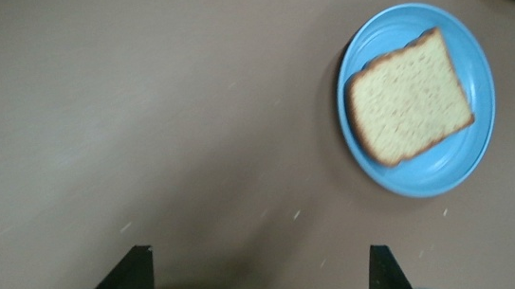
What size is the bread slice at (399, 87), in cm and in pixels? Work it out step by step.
Physical size: about 10.9 cm
Edge pixels: (382, 55), (431, 146)
Size in the image = sqrt((431 - 382)^2 + (146 - 55)^2) = 103 px
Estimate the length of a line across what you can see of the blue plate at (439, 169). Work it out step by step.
Physical size: about 20.4 cm
Edge pixels: (415, 3), (415, 196)
Size in the image = 196 - 3 = 193 px
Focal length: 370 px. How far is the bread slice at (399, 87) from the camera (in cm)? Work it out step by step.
Distance = focal length * physical size / size in the image = 370 * 10.9 / 103 = 39.2 cm
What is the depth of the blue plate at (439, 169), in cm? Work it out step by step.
Distance = focal length * physical size / size in the image = 370 * 20.4 / 193 = 39.1 cm
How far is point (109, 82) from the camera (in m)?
0.300
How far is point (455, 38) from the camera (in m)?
0.411
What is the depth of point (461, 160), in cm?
40.4
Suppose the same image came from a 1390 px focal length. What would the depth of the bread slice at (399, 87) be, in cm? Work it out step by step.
Distance = focal length * physical size / size in the image = 1390 * 10.9 / 103 = 147.1 cm
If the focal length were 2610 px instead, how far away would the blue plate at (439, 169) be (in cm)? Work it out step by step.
Distance = focal length * physical size / size in the image = 2610 * 20.4 / 193 = 275.9 cm
